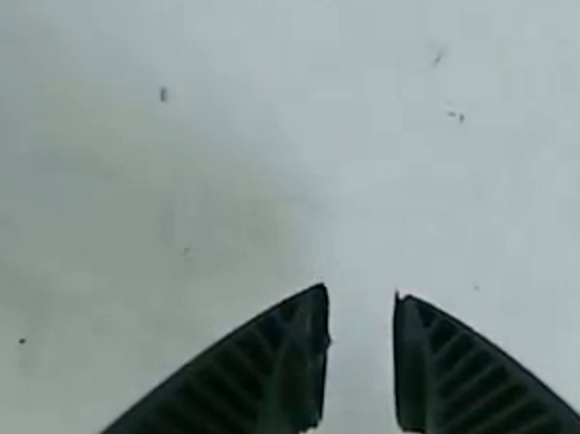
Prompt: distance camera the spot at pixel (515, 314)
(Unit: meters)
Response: approximately 0.173 meters

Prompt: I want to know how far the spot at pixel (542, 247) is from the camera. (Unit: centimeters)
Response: approximately 16.8 centimeters

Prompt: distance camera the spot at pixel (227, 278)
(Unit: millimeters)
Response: approximately 172 millimeters

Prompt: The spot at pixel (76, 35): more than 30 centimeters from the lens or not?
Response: no

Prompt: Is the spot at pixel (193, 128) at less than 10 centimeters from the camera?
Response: no

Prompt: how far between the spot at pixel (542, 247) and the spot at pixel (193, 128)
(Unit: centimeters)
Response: approximately 7.1 centimeters

